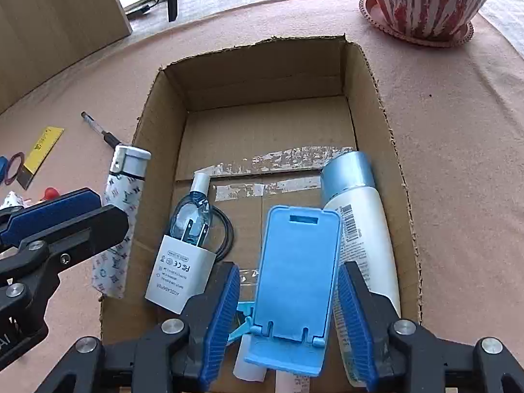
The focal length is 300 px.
When pixel columns are numbered from the left, which object has the smaller column index, the blue cap at (x=347, y=173) or the white charger? Return JSON.
Answer:
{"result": "the white charger"}
If the image were rotated 180 degrees in its own plane, which side of the white charger would the blue cap at (x=347, y=173) be on, left or right? Return JSON.
Answer:
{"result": "left"}
